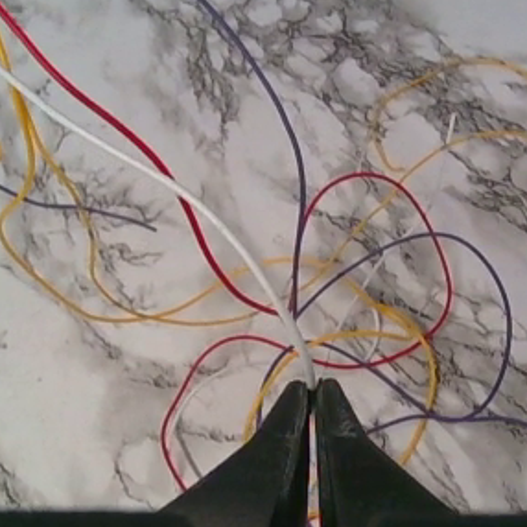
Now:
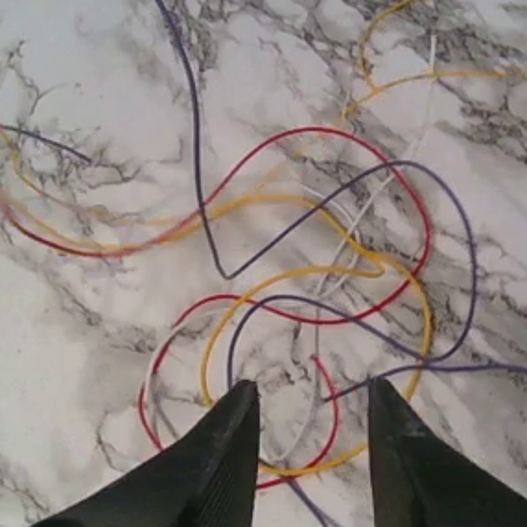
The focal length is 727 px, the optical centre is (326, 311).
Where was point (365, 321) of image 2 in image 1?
[376, 368]
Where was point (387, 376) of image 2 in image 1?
[393, 424]
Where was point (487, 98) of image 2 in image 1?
[491, 168]
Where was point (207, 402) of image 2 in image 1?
[223, 438]
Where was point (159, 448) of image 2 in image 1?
[179, 479]
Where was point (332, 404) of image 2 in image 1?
hidden
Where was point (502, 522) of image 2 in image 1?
on the gripper
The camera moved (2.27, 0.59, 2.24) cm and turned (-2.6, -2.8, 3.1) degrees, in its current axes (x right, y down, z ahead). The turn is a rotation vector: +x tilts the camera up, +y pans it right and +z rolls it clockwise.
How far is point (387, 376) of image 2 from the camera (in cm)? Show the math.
In image 1: (393, 424)
Lens distortion: small
Without the rotation = (393, 424) rotated by (2.6, 2.8, -3.1) degrees = (434, 386)
Shift in x = 434 - 387 = 47 px
Pixels from centre = 434 - 326 = 108 px
Depth = (focal length * move right - pixels from centre * move ahead) / shift = (727 * 2.27 - 108 * 2.24) / 47 = (1650.29 - 241.92) / 47 = 1408.37 / 47 = 30.0 cm
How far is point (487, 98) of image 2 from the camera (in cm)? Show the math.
In image 1: (491, 168)
Lens distortion: small
Without the rotation = (491, 168) rotated by (2.6, 2.8, -3.1) degrees = (522, 121)
Shift in x = 522 - 487 = 35 px
Pixels from centre = 522 - 326 = 196 px
Depth = (focal length * move right - pixels from centre * move ahead) / shift = (727 * 2.27 - 196 * 2.24) / 35 = (1650.29 - 439.04) / 35 = 1211.25 / 35 = 34.6 cm
